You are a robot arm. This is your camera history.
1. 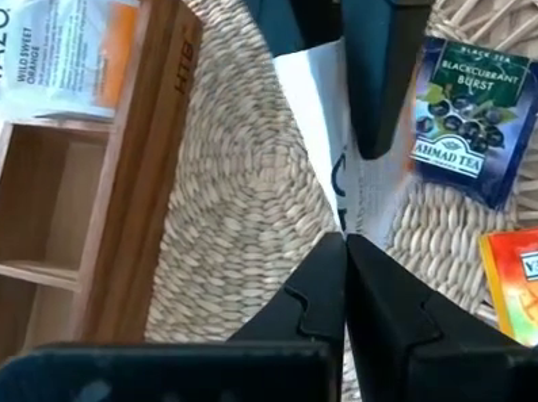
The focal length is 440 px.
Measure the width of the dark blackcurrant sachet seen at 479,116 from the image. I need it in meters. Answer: 0.055
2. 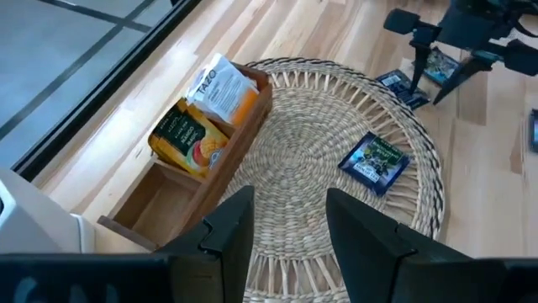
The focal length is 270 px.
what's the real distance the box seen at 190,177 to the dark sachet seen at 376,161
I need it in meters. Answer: 0.222
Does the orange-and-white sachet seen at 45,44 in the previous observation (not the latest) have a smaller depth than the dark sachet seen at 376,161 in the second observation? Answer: yep
